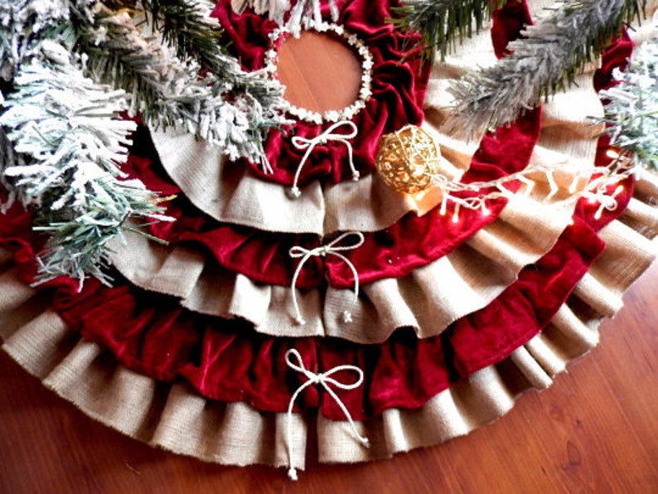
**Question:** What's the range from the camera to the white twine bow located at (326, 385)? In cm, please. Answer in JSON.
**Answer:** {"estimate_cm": 131.0}

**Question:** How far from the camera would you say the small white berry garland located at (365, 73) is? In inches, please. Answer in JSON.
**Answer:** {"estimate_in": 55.0}

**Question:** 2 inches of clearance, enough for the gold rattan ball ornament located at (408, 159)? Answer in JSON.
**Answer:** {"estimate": false}

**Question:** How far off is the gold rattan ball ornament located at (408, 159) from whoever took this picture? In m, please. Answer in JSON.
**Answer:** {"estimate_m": 1.261}

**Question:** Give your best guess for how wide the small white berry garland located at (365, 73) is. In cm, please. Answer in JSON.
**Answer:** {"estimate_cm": 16.9}

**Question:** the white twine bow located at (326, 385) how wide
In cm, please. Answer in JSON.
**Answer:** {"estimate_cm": 11.4}

